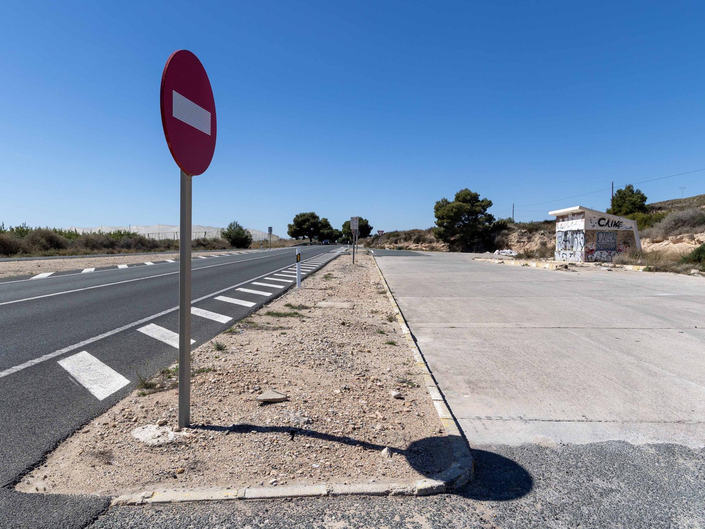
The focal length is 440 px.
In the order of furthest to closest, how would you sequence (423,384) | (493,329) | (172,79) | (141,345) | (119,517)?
(493,329), (141,345), (423,384), (172,79), (119,517)

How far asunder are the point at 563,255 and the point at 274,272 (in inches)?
833

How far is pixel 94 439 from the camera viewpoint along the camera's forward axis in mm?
3153

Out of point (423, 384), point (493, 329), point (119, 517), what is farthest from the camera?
point (493, 329)

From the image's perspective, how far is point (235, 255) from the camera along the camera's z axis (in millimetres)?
31500

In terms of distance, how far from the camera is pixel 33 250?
2894 centimetres

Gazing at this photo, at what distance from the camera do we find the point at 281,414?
11.8 ft

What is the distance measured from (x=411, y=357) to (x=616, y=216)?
1027 inches

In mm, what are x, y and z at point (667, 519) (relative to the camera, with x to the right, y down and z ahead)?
(1737, 1407, 2439)

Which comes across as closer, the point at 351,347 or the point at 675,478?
the point at 675,478

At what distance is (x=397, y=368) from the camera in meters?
5.16

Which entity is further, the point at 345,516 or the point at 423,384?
the point at 423,384

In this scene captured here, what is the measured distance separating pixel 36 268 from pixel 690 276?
2667 centimetres

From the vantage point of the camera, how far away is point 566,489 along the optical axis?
2.74 meters

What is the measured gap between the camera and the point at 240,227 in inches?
2208

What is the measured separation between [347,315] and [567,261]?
24225mm

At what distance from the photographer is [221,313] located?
851cm

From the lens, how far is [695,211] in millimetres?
30647

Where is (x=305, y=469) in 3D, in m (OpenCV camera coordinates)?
(-0.30, 1.31, 2.78)

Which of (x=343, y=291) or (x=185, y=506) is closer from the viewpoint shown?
(x=185, y=506)

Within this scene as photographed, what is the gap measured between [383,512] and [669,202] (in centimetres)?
7831

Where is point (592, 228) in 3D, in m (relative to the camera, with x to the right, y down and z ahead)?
(14.54, -2.17, 26.78)

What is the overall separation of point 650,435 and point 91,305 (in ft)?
30.7
